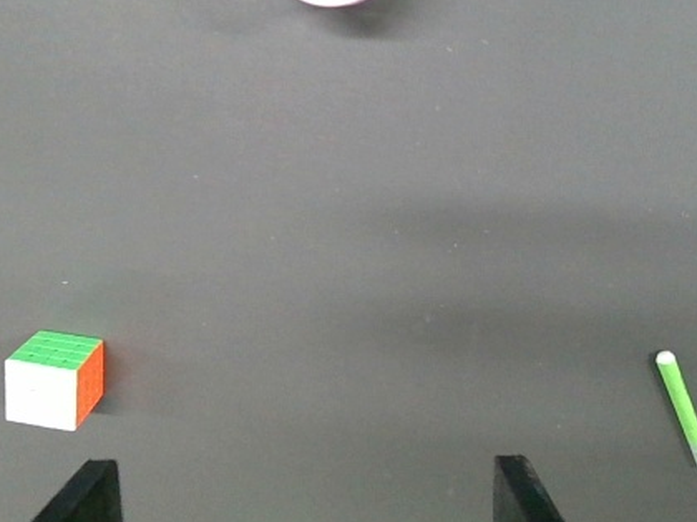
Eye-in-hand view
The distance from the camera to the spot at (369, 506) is 63 cm.
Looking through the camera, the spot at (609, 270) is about 54 cm away.
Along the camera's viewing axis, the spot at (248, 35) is 50 cm out.
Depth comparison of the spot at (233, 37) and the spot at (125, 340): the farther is the spot at (125, 340).
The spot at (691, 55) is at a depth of 48 cm.
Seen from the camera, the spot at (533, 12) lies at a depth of 48 cm.
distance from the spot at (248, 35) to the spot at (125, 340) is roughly 29 cm
